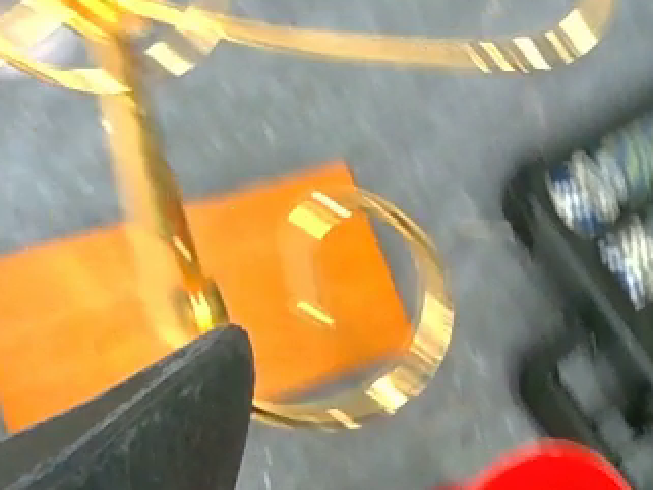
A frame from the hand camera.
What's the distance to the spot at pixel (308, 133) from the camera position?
56.9 centimetres.
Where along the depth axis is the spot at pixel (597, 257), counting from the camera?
49.4 centimetres.
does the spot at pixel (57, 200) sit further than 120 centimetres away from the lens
No.
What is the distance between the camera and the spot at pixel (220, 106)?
57.0 centimetres.
